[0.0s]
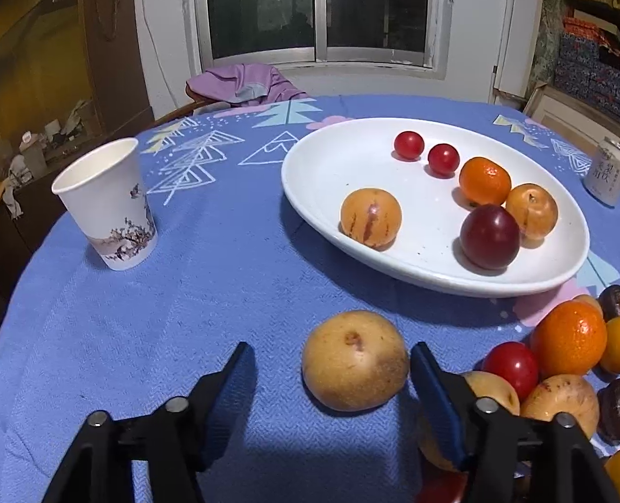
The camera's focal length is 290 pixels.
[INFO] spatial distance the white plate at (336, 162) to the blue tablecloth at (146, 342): 213mm
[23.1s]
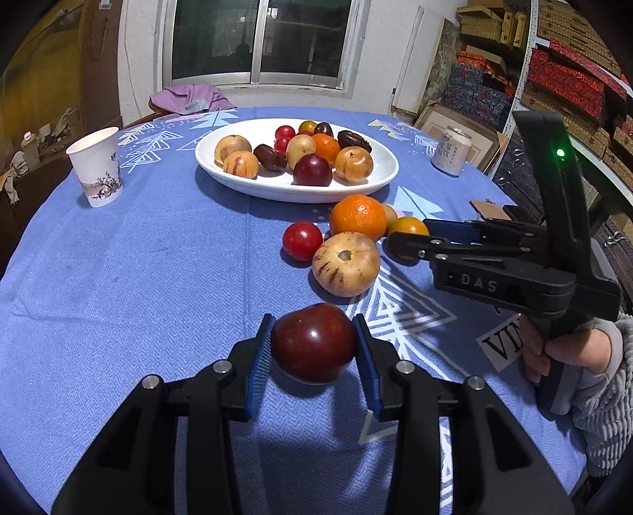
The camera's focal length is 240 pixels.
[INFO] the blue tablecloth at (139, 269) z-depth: 158mm
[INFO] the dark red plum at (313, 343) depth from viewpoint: 93mm
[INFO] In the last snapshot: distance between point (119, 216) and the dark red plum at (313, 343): 244mm
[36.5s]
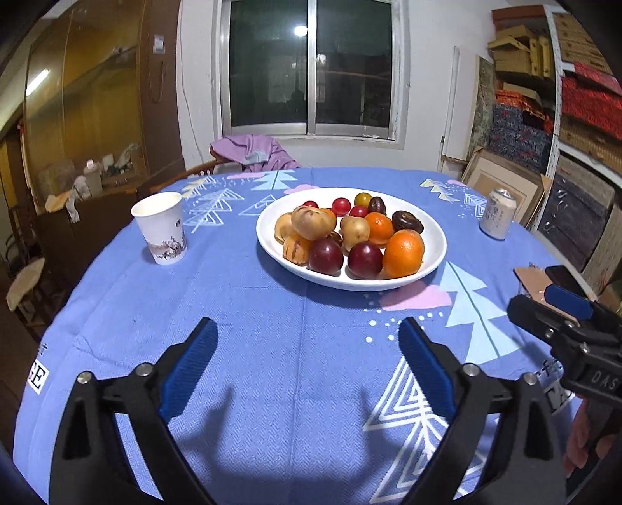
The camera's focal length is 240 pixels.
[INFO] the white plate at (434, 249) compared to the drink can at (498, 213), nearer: The white plate
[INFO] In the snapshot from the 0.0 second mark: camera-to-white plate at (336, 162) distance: 261mm
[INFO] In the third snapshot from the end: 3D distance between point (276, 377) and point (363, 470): 60mm
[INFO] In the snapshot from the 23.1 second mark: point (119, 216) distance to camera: 196mm
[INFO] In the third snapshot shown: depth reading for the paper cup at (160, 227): 255mm
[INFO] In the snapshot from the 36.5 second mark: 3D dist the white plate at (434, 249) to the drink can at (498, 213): 205mm
